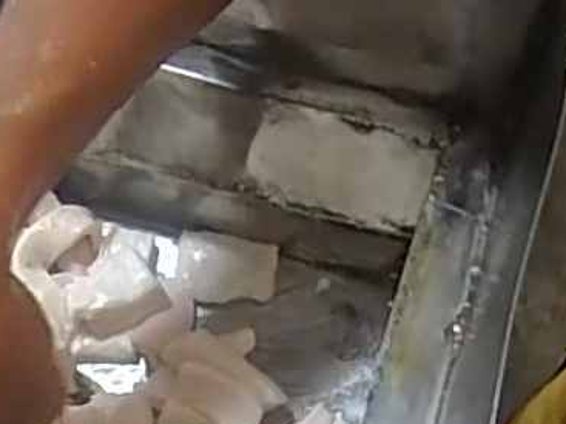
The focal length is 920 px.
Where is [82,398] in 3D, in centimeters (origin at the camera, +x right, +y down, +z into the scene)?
(-9.5, 8.8, 43.3)

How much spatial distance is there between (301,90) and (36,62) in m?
0.159

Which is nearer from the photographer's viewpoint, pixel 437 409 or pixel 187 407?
pixel 437 409

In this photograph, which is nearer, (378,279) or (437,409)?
(437,409)

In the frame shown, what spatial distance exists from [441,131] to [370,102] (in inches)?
1.42

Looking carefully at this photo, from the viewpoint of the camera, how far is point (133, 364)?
1.422 feet

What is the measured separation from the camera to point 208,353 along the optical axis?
0.413 m

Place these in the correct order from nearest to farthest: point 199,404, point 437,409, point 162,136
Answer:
1. point 437,409
2. point 199,404
3. point 162,136

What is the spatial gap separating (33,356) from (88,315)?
0.115 metres

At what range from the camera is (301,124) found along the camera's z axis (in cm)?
42.0

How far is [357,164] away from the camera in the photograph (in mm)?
417

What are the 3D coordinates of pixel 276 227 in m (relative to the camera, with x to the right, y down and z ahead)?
(-0.003, 0.008, 0.452)

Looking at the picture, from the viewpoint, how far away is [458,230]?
0.380m

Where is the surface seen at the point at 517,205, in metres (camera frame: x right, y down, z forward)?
(0.097, -0.003, 0.384)

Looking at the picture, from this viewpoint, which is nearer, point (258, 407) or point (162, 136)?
point (258, 407)

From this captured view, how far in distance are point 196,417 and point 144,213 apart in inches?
4.91

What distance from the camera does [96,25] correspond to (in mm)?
292

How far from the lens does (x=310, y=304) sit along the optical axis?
0.444 metres

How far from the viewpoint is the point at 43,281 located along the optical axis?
0.439 m

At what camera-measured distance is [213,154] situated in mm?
426

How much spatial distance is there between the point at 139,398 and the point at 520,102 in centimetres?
21.6

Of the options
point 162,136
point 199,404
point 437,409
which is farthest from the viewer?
point 162,136

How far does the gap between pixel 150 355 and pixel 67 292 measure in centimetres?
5.0
